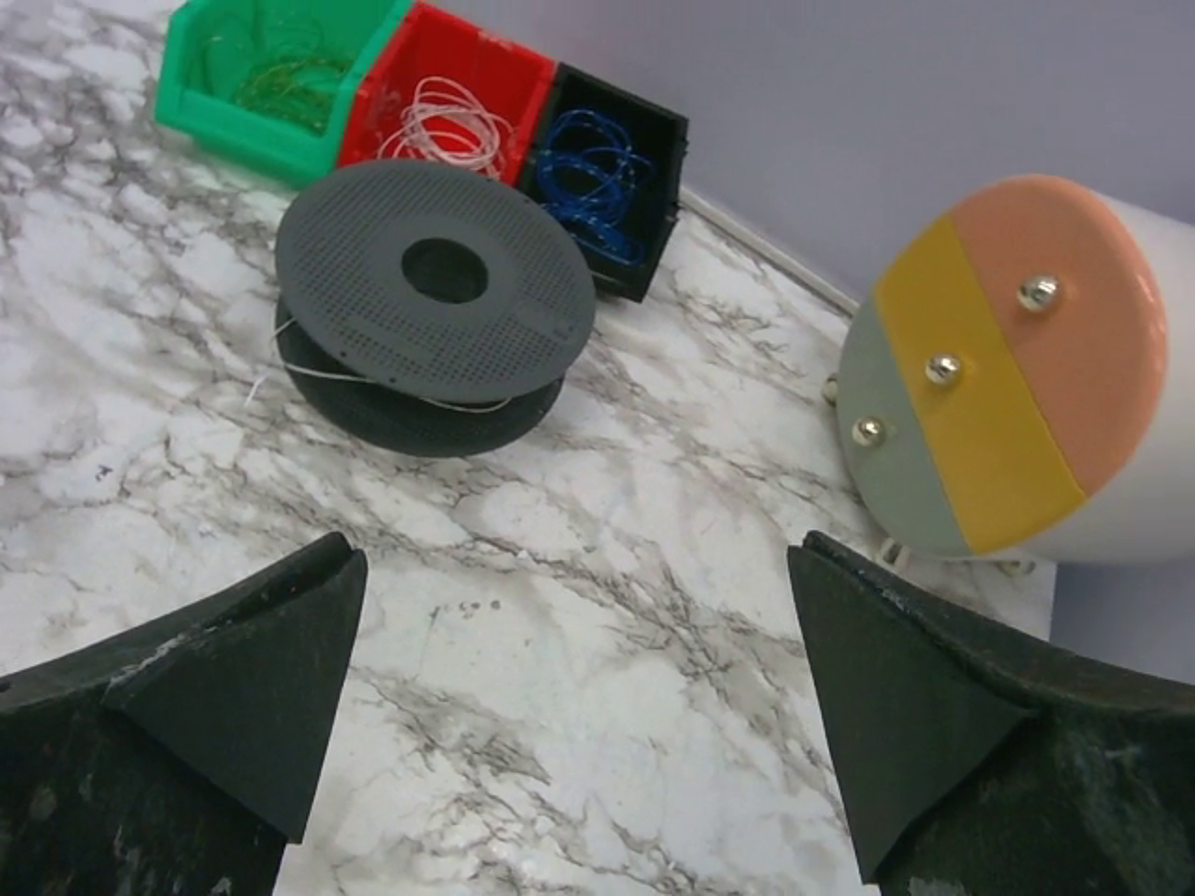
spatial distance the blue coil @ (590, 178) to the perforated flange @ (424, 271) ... 0.24 m.
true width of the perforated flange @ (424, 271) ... 0.19 m.
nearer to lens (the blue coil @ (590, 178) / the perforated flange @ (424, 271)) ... The perforated flange.
